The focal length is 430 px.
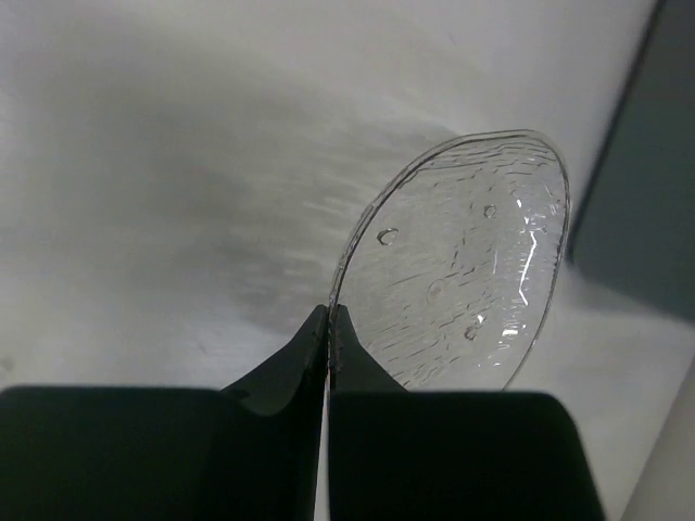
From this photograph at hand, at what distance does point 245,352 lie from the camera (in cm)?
19.9

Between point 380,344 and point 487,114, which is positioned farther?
point 487,114

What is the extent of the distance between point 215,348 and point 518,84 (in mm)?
221

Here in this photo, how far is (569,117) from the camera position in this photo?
284 mm

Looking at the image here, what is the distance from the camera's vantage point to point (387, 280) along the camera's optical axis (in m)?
0.173

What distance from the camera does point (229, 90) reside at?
6.35 inches

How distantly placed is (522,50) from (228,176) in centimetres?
18.6

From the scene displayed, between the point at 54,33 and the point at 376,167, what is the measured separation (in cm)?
13.3

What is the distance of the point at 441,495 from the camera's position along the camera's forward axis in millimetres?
29

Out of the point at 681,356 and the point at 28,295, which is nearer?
the point at 28,295

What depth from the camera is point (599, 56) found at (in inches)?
11.13

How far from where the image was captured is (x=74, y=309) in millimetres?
154

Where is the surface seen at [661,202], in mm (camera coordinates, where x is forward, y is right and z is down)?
(264, 197, -39)

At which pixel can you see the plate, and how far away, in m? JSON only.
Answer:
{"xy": [456, 272], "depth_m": 0.190}

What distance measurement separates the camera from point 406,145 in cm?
21.6

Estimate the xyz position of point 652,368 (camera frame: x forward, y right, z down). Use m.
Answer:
(0.529, 0.382, 0.131)

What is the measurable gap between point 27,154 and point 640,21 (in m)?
0.372

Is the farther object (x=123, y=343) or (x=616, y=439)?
(x=616, y=439)
